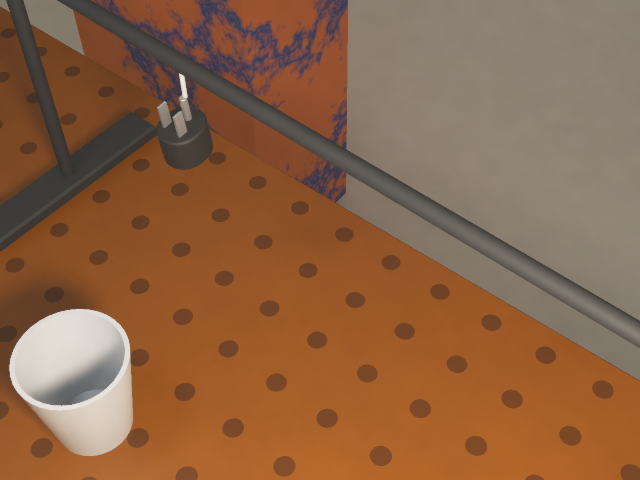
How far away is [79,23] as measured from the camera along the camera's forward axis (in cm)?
174.9

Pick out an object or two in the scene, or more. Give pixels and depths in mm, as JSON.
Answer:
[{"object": "charger", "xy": [183, 135], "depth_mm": 564}]

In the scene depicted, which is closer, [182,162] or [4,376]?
[182,162]

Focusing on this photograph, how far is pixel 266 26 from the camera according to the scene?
1.477 metres

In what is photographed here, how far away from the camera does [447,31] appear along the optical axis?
234.2 centimetres

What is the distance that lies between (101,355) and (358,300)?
184 mm

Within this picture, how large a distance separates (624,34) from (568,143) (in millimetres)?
416

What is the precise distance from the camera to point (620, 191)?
2.003m

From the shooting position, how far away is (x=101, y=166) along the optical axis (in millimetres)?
761

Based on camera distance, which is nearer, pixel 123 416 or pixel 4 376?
pixel 123 416

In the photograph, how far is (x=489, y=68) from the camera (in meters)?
2.253

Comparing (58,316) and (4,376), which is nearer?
(58,316)

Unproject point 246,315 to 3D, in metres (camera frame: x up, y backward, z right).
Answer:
(-0.053, -0.681, -0.052)

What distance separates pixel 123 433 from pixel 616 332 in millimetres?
328

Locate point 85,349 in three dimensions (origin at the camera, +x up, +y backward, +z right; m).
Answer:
(-0.069, -0.613, -0.149)

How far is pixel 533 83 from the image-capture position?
221.8 centimetres

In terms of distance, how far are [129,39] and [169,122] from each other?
5.2 cm

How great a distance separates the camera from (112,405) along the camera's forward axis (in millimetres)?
571
